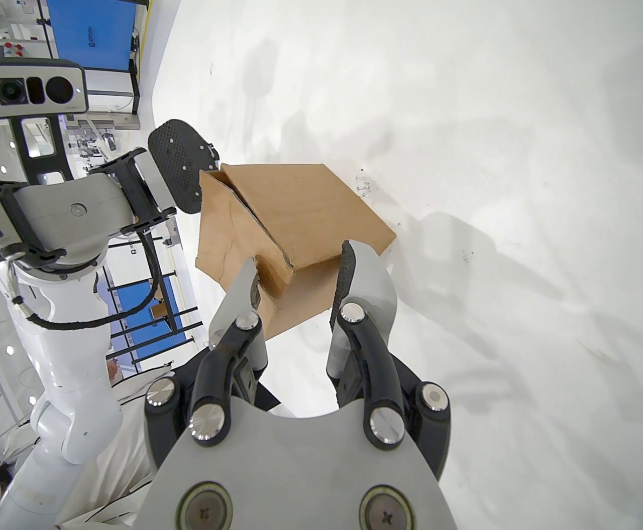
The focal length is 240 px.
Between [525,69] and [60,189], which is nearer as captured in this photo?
[525,69]

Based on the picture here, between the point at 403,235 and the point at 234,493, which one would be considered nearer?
the point at 234,493

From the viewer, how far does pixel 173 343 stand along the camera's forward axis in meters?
3.395

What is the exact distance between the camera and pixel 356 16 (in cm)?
12.9

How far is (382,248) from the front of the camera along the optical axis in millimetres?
145

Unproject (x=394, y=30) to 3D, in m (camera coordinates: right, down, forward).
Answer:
(0.046, -0.116, 0.115)

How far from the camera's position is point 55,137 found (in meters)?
0.178

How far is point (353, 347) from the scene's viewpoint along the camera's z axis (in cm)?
7.6

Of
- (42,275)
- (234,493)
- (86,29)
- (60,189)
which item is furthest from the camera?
(86,29)

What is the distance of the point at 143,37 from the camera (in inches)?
95.77

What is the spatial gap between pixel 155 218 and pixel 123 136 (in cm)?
507.7

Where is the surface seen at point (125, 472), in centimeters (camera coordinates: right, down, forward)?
(-47.6, 57.1, 59.5)

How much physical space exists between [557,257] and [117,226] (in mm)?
241

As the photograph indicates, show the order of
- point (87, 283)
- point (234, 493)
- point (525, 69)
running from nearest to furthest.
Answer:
point (234, 493)
point (525, 69)
point (87, 283)

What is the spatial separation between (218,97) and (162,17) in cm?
272.8

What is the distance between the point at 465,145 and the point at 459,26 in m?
0.050

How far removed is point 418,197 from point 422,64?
0.210ft

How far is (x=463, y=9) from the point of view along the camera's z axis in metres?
0.090

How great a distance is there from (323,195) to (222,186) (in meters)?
0.056

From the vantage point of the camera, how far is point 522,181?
9.2 centimetres

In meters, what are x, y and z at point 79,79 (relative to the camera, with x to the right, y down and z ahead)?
(-0.163, -0.128, 0.160)

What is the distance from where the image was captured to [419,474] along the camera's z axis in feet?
0.158
